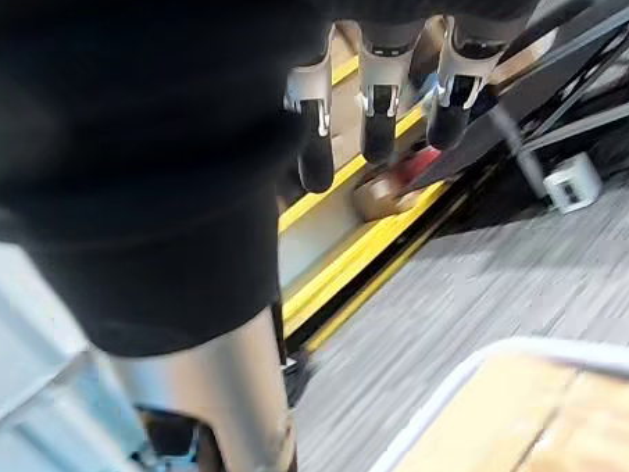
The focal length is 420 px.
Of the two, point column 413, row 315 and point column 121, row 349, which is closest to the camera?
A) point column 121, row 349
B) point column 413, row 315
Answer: A)
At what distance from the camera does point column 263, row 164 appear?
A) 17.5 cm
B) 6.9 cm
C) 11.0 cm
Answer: B)
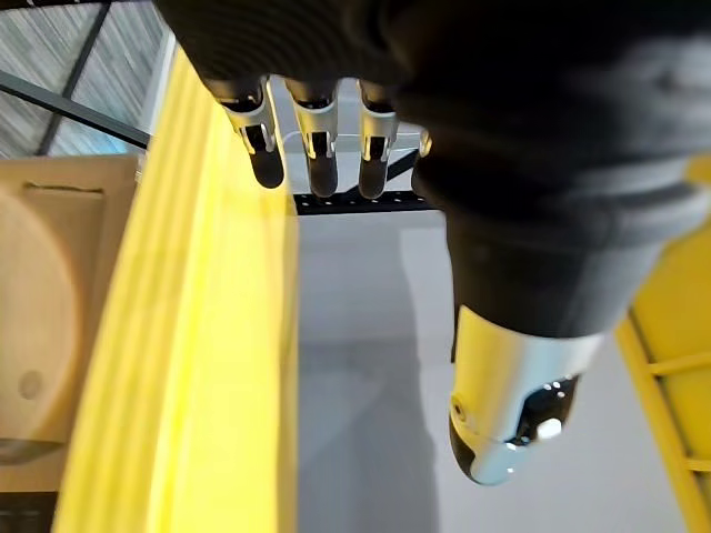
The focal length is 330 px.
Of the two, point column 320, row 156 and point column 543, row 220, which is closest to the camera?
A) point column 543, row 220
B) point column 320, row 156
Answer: A)
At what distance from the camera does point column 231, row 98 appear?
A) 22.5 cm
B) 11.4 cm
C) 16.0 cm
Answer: B)
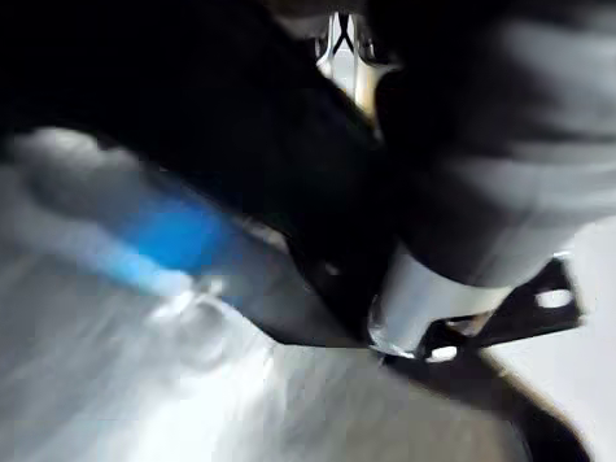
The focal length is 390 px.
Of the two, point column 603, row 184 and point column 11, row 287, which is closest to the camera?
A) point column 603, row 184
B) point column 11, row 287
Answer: A)
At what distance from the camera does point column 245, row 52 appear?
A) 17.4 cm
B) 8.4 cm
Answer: B)
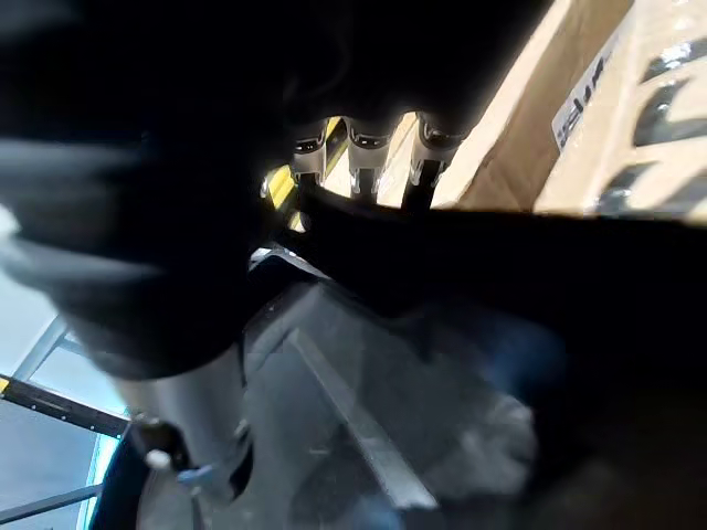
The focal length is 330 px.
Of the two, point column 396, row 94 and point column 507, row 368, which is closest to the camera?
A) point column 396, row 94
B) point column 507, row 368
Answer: A)
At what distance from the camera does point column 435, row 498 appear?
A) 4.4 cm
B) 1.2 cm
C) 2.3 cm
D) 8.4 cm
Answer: D)
